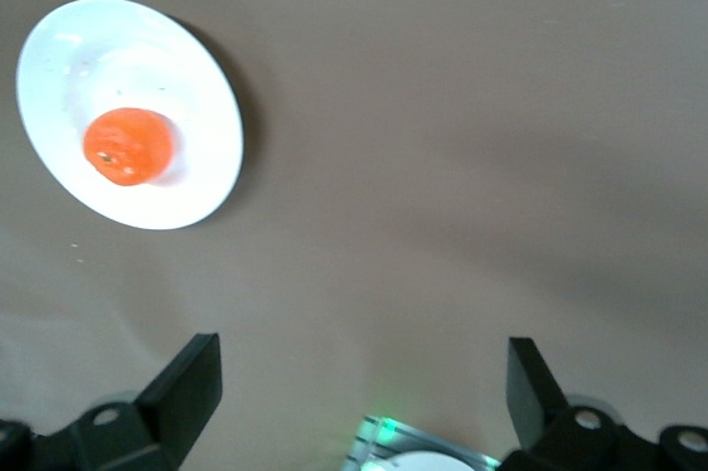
(1) Where in the image do you see an orange, and how far from the camera (in m)? If something is missing from the image, reply "not visible".
Solution: (x=127, y=145), 0.442 m
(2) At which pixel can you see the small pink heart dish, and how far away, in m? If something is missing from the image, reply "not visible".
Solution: not visible
